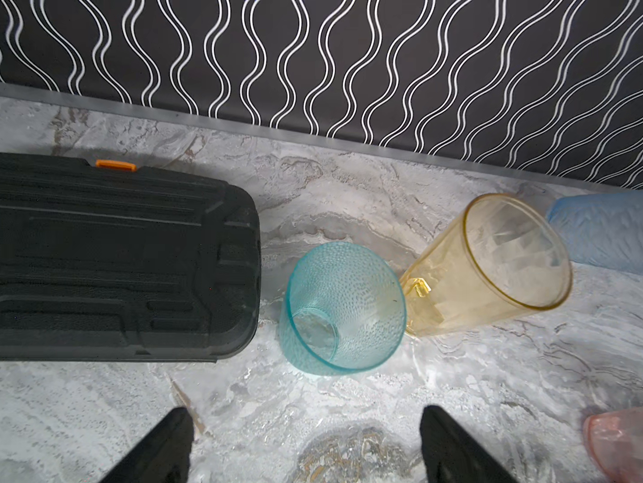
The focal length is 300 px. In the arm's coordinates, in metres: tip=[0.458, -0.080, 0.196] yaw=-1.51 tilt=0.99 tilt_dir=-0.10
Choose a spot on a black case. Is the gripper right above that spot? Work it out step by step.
Black case: at (48, 256)
Going straight down, the gripper lands at: (258, 429)
Error right in the image ≈ -0.156 m
Error up in the image ≈ 0.097 m
Image right, in the arm's axes = (cos(yaw), sin(yaw)) = (cos(-1.51), sin(-1.51)) = (0.061, -0.998)
Image up, in the arm's axes = (-sin(yaw), cos(yaw)) = (0.998, 0.061)
Move = error right × image right + error up × image up = -0.156 × (0.061, -0.998) + 0.097 × (0.998, 0.061) = (0.087, 0.162) m
New position = tip + move = (0.458, -0.080) + (0.087, 0.162) = (0.545, 0.082) m
Distance to move = √(0.087² + 0.162²) = 0.184 m
Lined up (within 0.02 m)? 0.184 ≥ 0.02, so no
